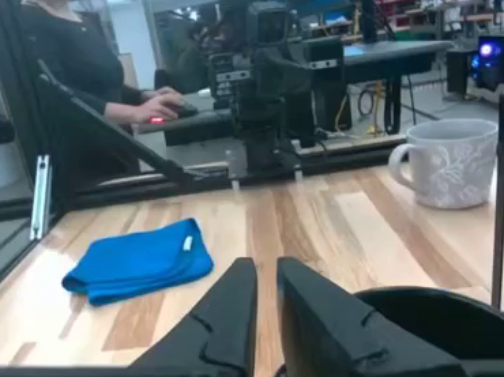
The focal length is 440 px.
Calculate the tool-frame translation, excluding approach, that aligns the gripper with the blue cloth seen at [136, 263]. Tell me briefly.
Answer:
Move 4.5 inches to the left and 8.0 inches down.
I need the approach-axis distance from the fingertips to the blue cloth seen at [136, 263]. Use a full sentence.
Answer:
The fingertips would come level with the blue cloth seen at [136, 263] after a forward move of 14.7 inches.
